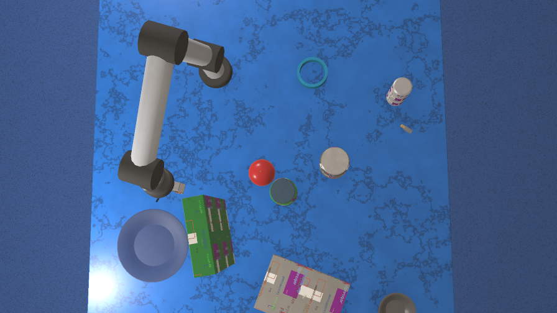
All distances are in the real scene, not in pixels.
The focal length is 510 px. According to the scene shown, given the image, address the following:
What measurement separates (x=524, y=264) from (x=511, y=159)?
429 millimetres

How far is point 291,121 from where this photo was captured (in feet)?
5.08

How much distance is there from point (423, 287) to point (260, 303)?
468 millimetres

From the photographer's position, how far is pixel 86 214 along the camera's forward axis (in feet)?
7.30

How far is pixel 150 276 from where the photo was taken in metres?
1.51

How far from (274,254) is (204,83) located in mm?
558

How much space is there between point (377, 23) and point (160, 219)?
885mm

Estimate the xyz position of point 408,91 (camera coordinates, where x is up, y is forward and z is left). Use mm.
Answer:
(178, 1401, -354)

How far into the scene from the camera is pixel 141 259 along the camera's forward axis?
1.53 meters

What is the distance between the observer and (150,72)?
1.10 meters

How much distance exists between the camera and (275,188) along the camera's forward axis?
1.42 meters

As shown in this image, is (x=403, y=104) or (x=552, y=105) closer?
(x=403, y=104)

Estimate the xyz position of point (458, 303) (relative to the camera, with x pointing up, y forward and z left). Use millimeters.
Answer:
(-595, 2075, -728)

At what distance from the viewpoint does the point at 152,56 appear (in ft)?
3.56

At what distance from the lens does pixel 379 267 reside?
1480 mm

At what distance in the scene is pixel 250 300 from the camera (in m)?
1.49

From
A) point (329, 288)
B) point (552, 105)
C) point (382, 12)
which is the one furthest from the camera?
point (552, 105)

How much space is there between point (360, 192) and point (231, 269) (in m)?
0.44

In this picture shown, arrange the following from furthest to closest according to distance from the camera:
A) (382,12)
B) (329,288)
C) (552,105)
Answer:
(552,105), (382,12), (329,288)

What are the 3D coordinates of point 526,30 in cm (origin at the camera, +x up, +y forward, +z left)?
(53.8, 219.0, -106.1)

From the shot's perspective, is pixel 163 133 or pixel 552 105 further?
pixel 552 105

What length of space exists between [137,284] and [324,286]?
1.810ft
